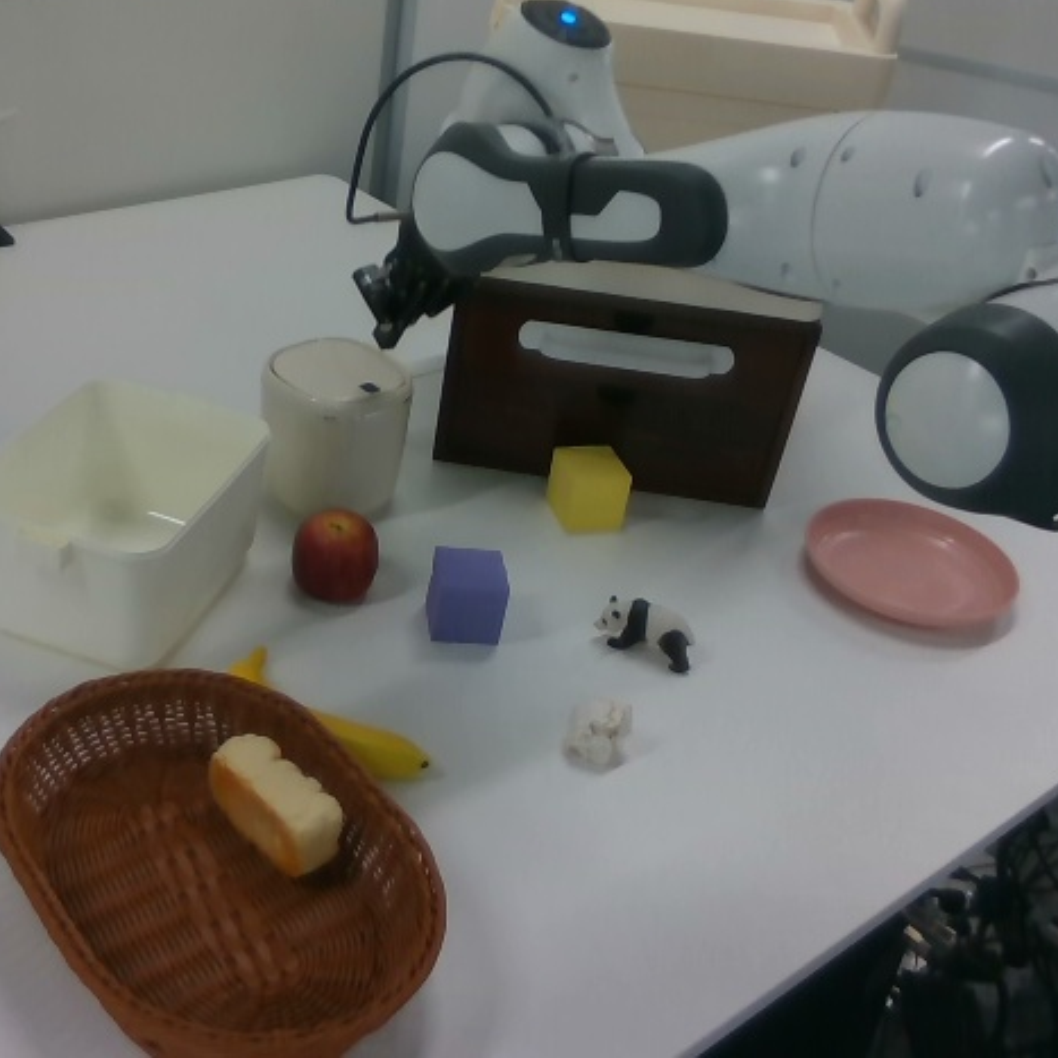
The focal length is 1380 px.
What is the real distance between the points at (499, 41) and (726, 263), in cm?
28.3
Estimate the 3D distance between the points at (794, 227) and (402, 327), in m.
0.499
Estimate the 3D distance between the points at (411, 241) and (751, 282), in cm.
37.1
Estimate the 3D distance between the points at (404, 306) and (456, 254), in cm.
24.5
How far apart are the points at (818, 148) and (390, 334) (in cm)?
51.8
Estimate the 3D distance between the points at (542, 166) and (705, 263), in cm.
12.8
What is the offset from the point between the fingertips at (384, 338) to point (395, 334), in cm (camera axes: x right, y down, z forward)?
1.0, -0.1, -2.2
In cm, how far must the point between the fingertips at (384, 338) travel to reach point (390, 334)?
2.5
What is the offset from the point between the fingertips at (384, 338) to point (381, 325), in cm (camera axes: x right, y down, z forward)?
-0.3, -0.9, -2.7
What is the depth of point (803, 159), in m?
0.779
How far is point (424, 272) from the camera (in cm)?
117.1
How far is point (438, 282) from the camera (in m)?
1.186
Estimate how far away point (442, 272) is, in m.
1.139
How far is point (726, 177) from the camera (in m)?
0.800
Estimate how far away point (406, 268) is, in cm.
115.4
